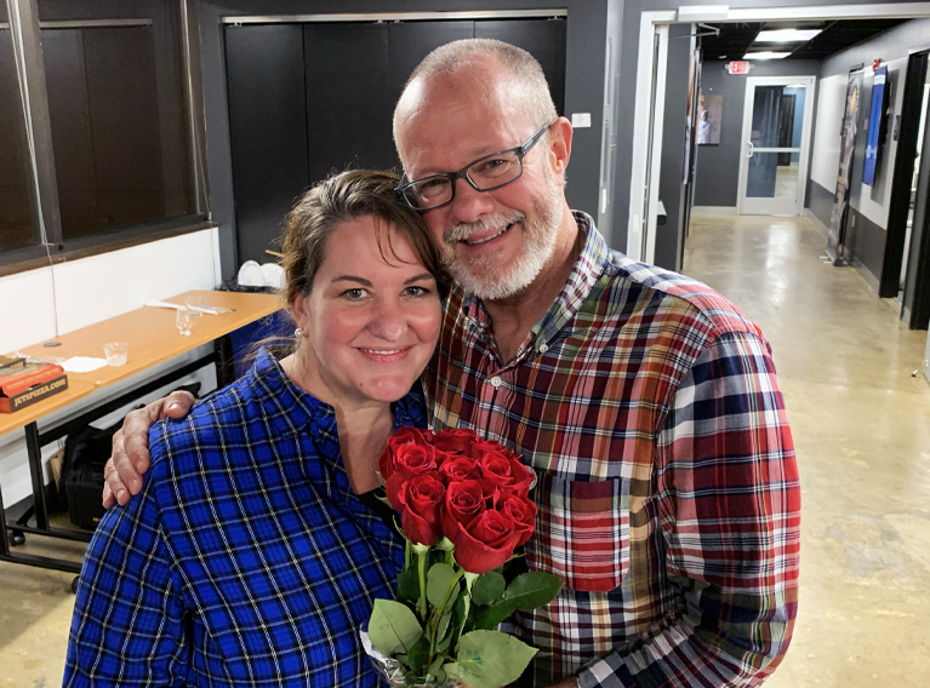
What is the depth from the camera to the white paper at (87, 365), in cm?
350.4
